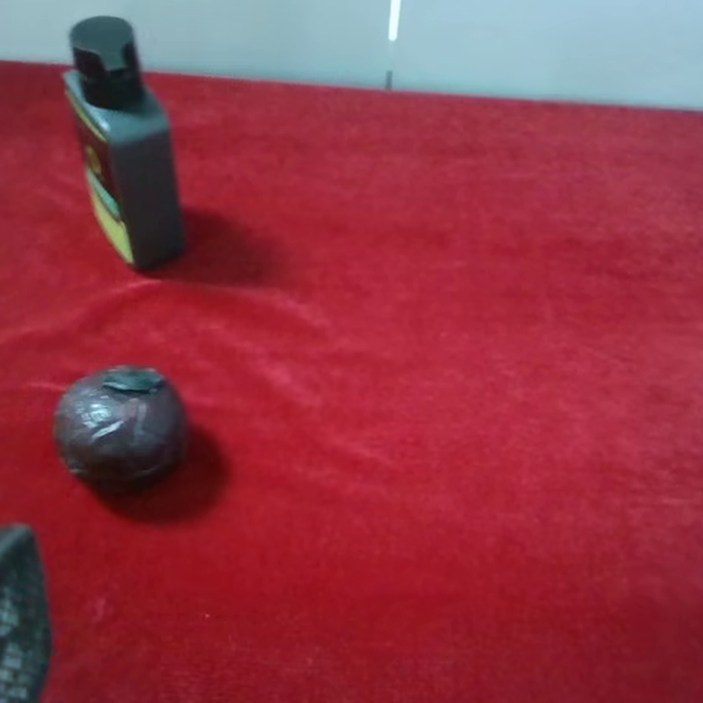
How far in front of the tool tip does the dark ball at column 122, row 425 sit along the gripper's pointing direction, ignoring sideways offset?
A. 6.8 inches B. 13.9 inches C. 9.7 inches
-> C. 9.7 inches
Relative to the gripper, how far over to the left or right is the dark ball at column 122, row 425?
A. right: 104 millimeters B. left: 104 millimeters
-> B. left: 104 millimeters
